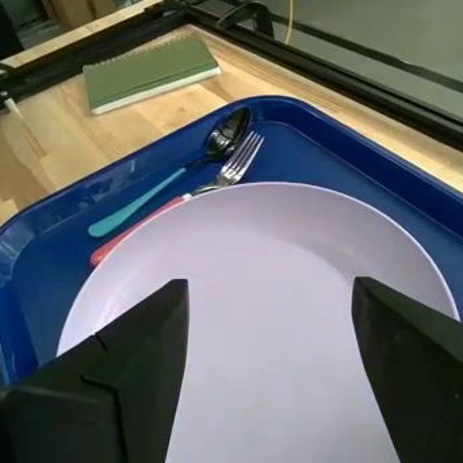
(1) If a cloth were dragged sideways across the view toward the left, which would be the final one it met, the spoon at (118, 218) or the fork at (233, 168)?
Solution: the spoon
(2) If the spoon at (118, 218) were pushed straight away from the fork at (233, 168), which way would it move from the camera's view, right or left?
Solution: left
